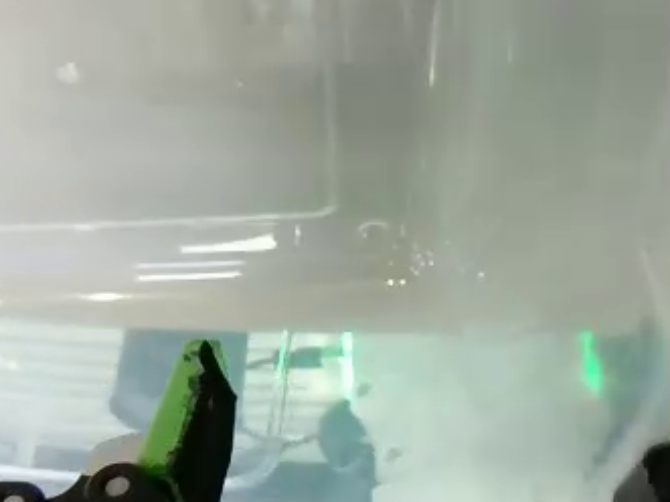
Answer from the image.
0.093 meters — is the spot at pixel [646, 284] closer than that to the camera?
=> No
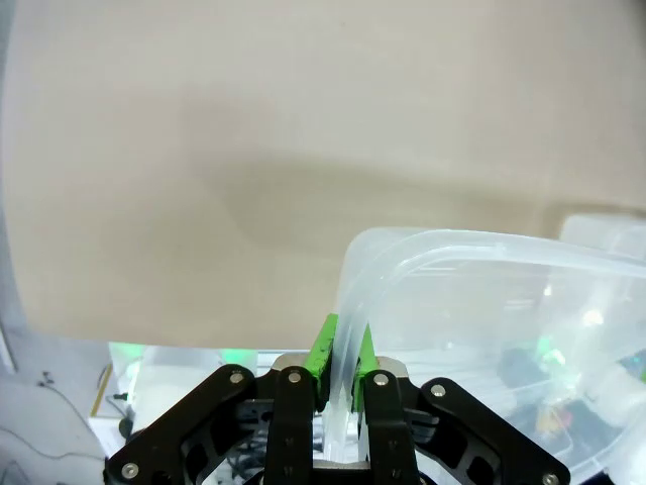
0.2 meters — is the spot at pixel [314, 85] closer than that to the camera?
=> No
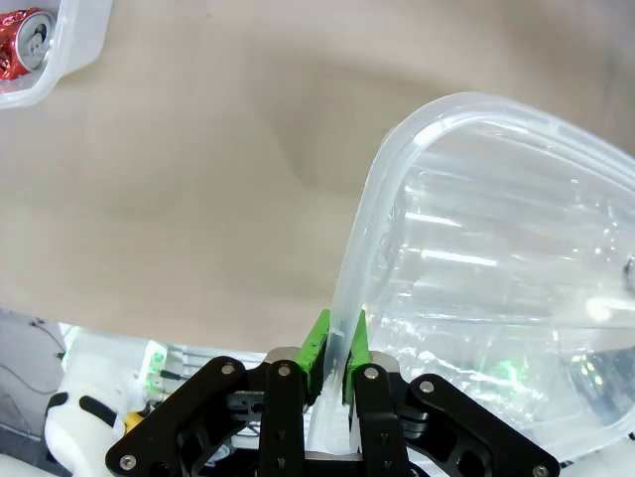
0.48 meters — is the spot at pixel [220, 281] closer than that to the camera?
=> Yes
